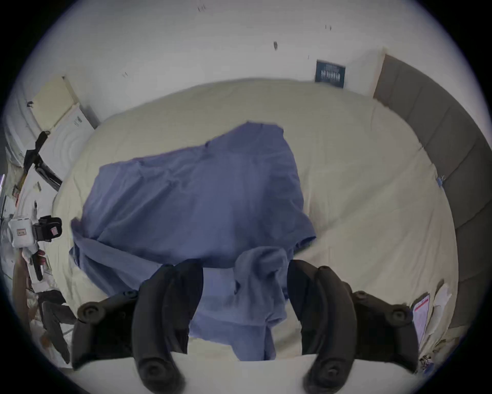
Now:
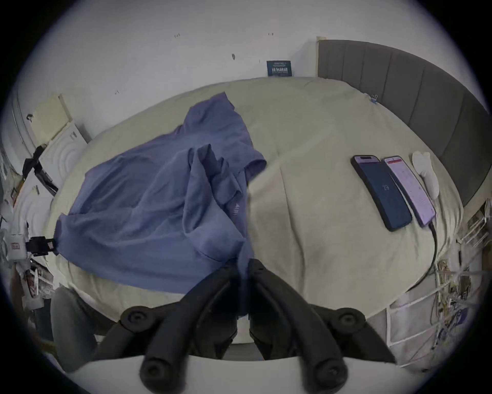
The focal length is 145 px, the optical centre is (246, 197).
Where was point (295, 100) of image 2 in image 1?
[368, 176]
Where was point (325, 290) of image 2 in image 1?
out of view
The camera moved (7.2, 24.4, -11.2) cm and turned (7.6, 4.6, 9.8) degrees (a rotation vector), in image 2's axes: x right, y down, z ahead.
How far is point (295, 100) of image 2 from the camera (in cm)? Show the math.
In image 1: (368, 176)
Lens distortion: too large to triangulate
Depth ≈ 36.6 cm
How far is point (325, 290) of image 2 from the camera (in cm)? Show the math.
In image 1: out of view, so can't triangulate
Depth ≈ 12.1 cm
